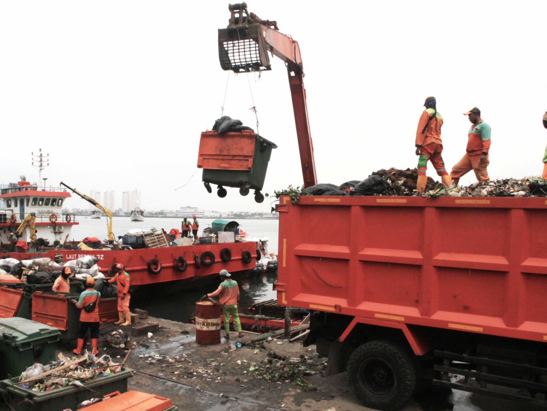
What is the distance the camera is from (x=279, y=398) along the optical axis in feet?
18.4

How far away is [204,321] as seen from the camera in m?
8.00

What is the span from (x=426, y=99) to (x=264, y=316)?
20.2ft

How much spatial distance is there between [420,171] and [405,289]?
1739mm

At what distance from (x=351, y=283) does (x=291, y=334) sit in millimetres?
3417

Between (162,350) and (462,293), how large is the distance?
532cm

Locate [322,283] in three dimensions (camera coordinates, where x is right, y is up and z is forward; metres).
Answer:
(0.62, -0.97, 5.57)

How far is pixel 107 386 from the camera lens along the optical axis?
459cm

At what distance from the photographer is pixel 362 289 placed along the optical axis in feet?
17.3

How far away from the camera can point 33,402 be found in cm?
411

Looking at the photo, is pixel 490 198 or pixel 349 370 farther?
pixel 349 370

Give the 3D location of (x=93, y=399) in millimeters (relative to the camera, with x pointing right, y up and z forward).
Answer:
(-1766, -1900, 4403)

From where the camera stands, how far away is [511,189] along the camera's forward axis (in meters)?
4.78

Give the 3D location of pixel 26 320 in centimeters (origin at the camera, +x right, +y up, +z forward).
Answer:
(-326, -152, 593)

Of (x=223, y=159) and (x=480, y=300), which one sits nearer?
(x=480, y=300)

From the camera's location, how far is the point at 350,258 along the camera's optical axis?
17.4 ft

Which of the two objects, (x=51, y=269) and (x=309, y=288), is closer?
(x=309, y=288)

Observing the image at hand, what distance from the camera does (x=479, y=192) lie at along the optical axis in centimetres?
480

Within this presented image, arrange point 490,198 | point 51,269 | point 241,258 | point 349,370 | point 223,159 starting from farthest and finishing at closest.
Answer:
point 241,258 → point 51,269 → point 223,159 → point 349,370 → point 490,198

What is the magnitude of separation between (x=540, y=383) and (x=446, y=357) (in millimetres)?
898

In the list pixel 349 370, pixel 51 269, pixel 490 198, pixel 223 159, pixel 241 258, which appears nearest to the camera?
pixel 490 198

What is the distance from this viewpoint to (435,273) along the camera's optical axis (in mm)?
4814

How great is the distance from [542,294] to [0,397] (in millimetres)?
6019
